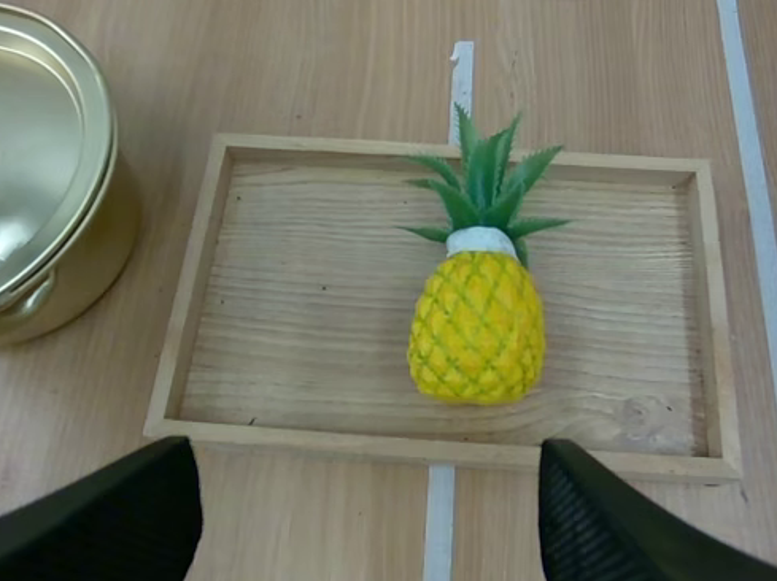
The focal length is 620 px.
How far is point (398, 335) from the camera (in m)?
0.300
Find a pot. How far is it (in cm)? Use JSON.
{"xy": [32, 211], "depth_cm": 25.7}
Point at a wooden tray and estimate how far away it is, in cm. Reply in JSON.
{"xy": [301, 280], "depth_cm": 31.1}
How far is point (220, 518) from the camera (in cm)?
27.8
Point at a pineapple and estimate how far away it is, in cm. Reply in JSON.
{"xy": [477, 338], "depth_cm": 23.9}
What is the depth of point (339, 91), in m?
0.363
